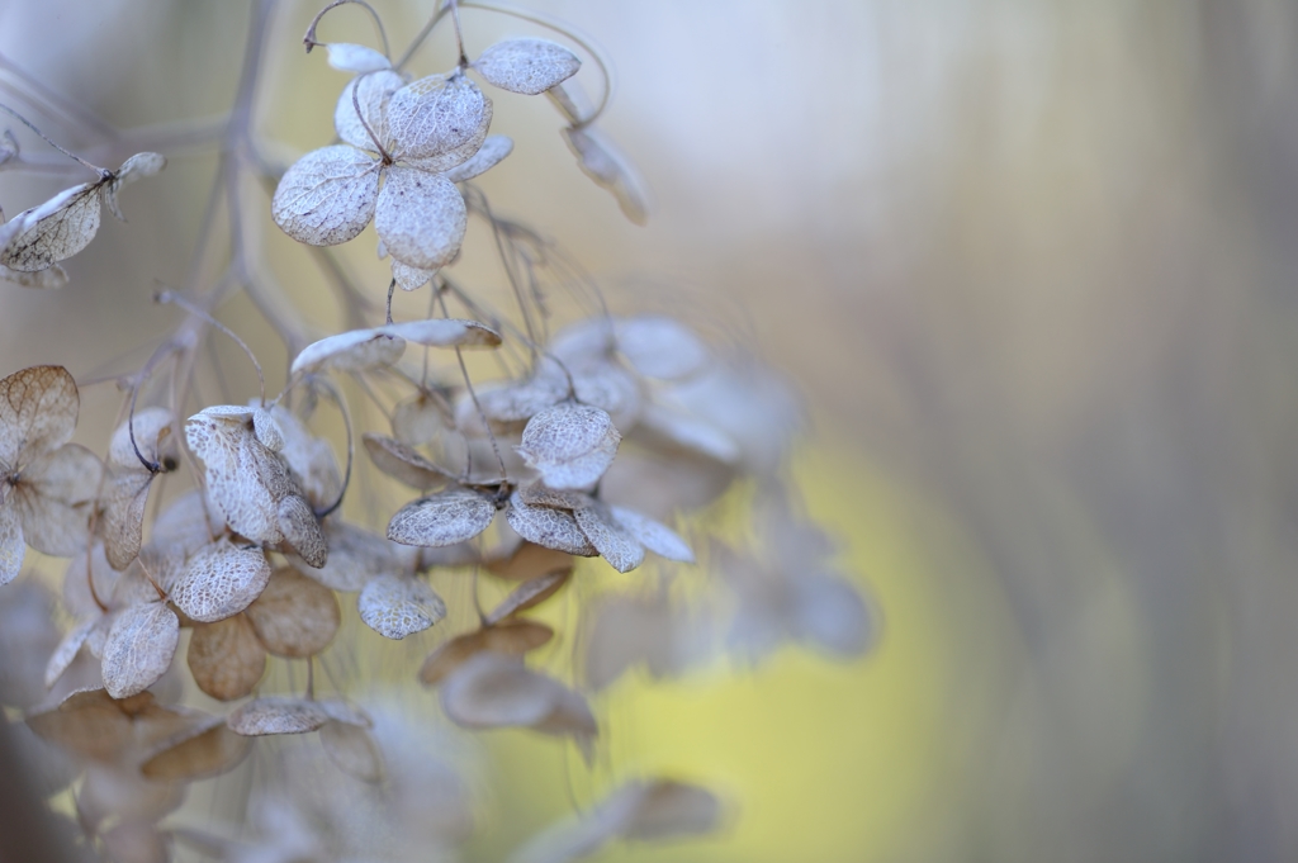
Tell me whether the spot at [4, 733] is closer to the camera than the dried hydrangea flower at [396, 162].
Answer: No
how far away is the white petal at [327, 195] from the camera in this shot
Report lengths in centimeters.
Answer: 11.9 cm
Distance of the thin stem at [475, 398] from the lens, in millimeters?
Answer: 138 mm
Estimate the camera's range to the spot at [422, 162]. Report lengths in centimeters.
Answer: 11.9 cm
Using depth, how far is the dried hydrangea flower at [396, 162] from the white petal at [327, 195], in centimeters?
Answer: 0.8 cm
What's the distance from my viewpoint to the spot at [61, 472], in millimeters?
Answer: 136 mm
